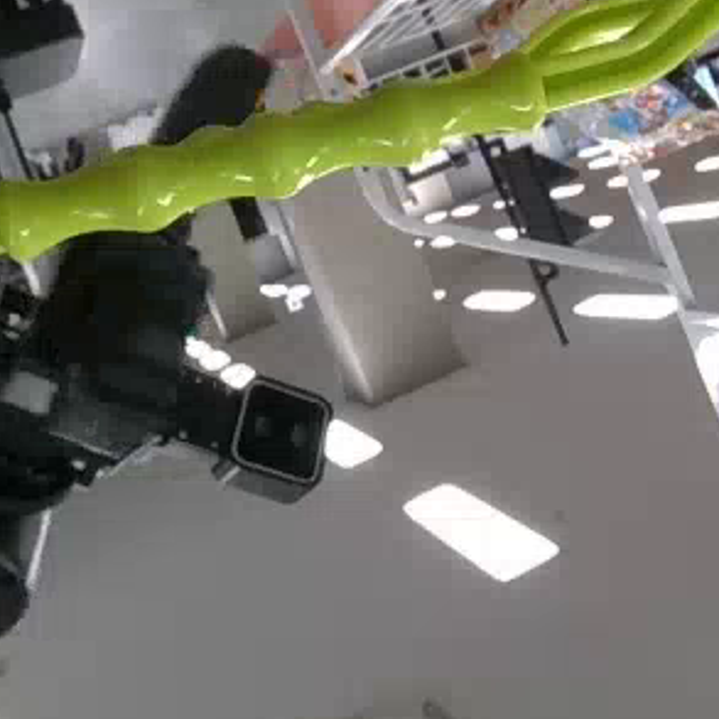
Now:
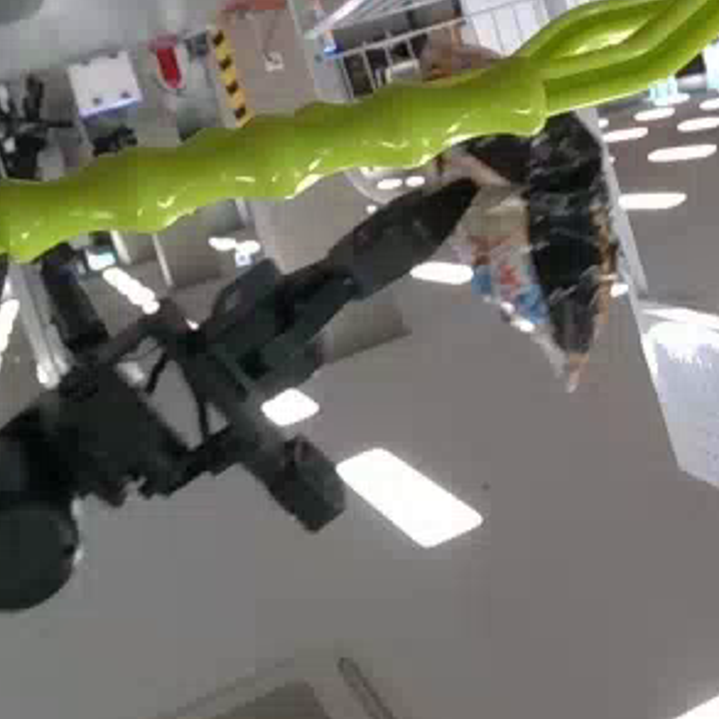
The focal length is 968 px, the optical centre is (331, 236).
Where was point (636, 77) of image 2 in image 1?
moved
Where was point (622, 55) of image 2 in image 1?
moved
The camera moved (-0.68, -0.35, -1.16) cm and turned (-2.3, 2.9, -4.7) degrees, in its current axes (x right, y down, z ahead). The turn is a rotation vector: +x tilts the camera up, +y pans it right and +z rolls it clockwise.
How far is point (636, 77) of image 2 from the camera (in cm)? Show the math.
Match in image 1: it moved, so can't triangulate
Estimated depth ≈ 17.5 cm
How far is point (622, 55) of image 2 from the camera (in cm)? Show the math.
Match in image 1: it moved, so can't triangulate
Estimated depth ≈ 17.5 cm
